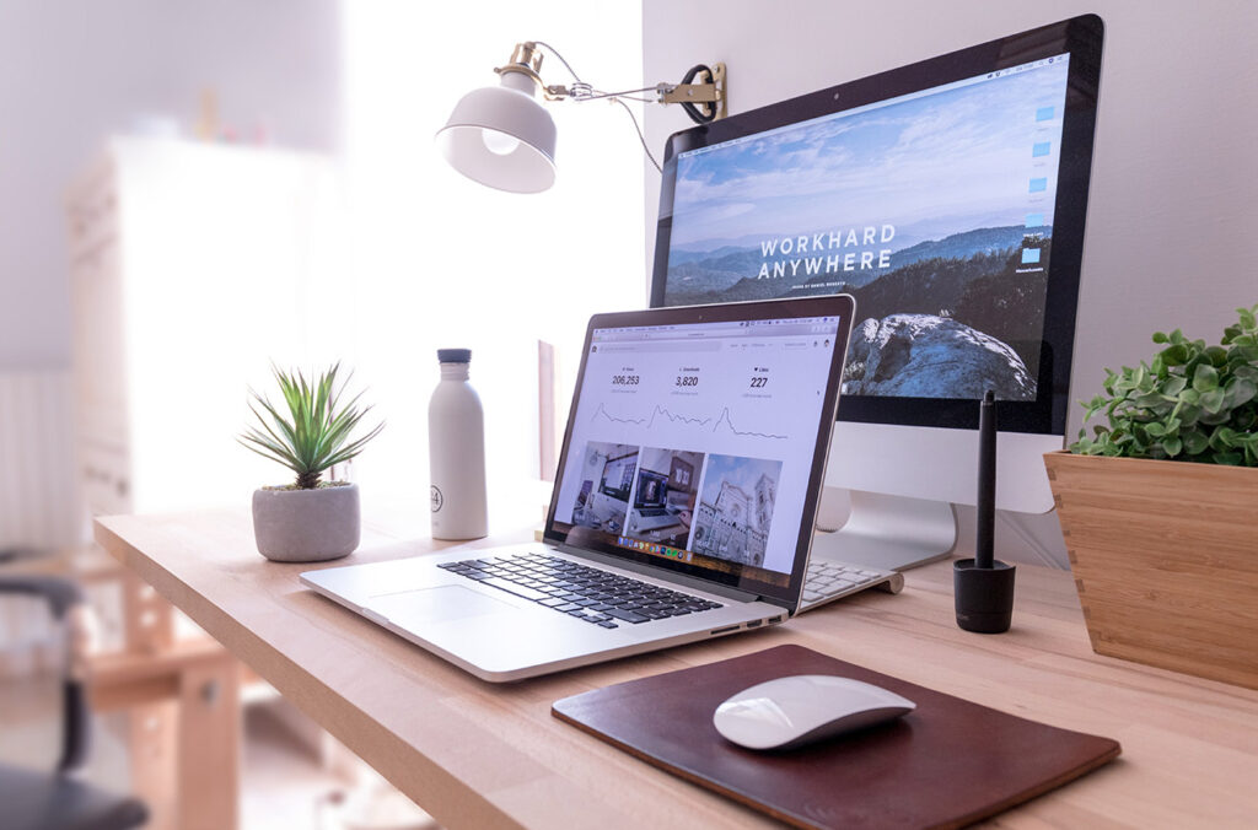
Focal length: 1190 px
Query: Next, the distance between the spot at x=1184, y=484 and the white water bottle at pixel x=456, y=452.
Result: Somewhere around 660 mm.
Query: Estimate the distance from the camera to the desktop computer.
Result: 1038 mm from the camera.
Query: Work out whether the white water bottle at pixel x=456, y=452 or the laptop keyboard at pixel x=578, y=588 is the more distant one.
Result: the white water bottle
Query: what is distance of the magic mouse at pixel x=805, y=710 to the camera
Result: That's 641 mm.
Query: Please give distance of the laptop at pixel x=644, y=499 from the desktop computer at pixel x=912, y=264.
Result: Estimated: 311 mm.
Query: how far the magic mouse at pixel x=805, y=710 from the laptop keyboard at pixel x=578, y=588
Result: Roughly 308 mm in a straight line.
